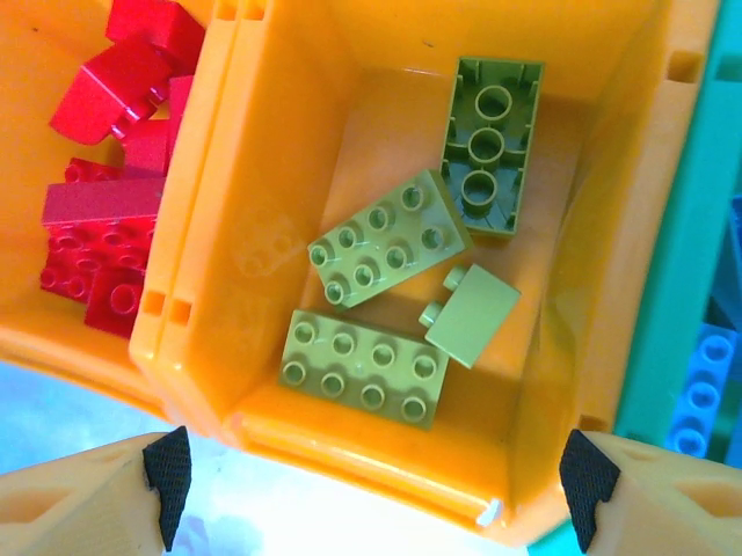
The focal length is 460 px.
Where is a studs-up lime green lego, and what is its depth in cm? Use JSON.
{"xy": [410, 231], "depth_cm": 16.6}
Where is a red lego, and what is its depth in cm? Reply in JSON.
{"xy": [117, 89], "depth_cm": 17.1}
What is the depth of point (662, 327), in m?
0.10
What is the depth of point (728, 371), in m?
0.15
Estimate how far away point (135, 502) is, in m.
0.07
